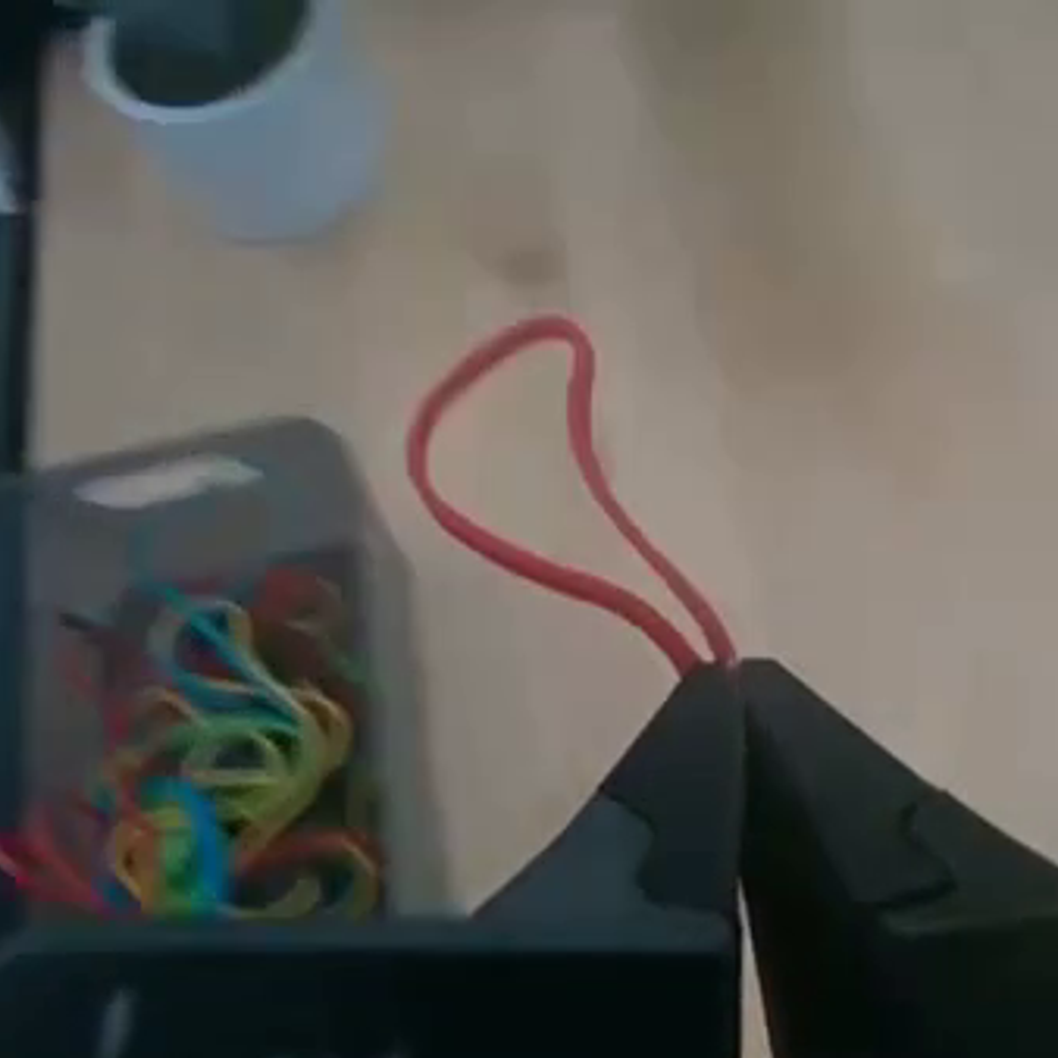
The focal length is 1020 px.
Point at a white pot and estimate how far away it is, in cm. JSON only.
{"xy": [273, 151], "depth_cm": 38.7}
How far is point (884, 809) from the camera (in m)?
0.07
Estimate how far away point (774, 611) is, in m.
0.36
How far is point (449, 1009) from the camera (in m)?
0.03
